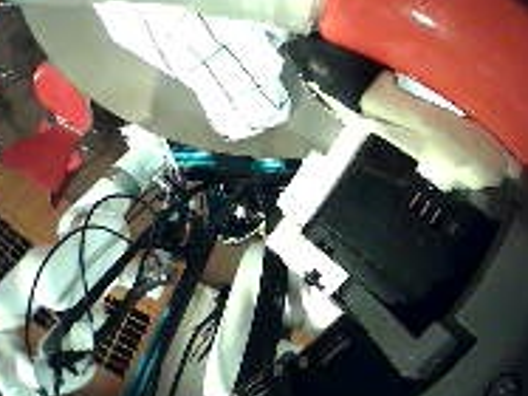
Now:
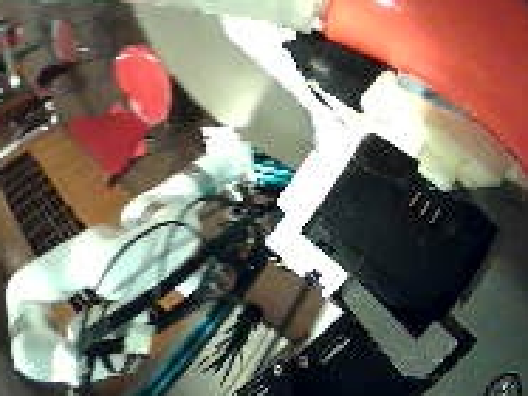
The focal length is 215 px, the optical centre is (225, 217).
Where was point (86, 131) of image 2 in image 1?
[20, 155]
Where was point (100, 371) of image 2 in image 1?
[68, 377]
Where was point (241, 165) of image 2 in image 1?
[161, 157]
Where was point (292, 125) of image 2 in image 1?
[191, 115]
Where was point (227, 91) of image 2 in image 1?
[124, 91]
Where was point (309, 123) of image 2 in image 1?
[201, 103]
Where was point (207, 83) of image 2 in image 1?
[106, 87]
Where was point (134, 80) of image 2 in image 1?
[53, 94]
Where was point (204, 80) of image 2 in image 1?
[103, 85]
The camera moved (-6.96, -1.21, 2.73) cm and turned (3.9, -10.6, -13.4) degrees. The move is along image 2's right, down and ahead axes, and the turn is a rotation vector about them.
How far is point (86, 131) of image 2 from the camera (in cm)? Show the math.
Match in image 1: (20, 155)
Lens distortion: too large to triangulate
Estimated depth ≈ 96.7 cm
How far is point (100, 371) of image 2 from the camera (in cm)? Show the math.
Match in image 1: (68, 377)
Lens distortion: too large to triangulate
Estimated depth ≈ 25.8 cm
